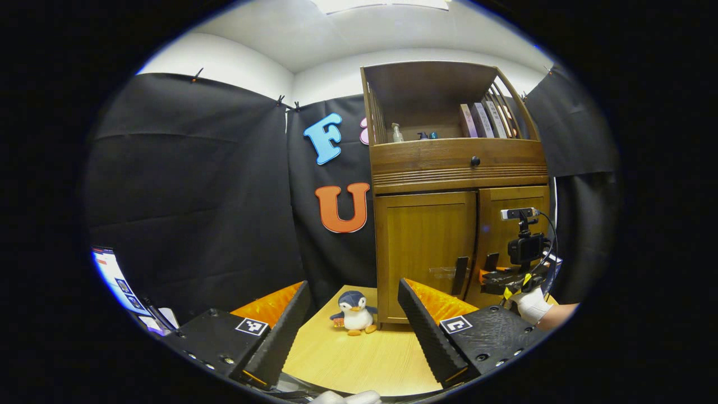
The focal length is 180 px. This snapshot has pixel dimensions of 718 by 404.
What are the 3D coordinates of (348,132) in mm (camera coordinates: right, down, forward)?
(-50, -468, 944)

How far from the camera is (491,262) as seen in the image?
1.173 feet

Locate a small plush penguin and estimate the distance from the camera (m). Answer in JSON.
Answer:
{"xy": [354, 314], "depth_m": 0.501}

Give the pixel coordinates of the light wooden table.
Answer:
[359, 365]

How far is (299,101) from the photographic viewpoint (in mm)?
1095

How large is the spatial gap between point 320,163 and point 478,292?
3.318 ft

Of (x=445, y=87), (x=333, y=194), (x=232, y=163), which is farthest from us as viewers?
(x=333, y=194)

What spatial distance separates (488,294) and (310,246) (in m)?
0.939

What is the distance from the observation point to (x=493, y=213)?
0.361 meters

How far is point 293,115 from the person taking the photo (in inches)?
39.88

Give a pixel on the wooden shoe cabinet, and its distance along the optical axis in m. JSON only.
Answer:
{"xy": [457, 168], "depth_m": 0.386}

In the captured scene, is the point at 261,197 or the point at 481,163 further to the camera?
the point at 261,197

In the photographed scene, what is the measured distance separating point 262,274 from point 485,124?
1232mm

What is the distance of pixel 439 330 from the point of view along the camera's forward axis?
6.6cm

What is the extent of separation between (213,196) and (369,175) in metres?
0.754

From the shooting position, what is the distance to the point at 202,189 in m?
0.530

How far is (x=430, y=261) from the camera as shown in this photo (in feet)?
1.384

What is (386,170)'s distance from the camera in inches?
17.40

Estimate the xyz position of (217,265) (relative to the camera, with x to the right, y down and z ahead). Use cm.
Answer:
(-57.9, 28.6, 54.0)

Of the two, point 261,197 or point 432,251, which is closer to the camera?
point 432,251
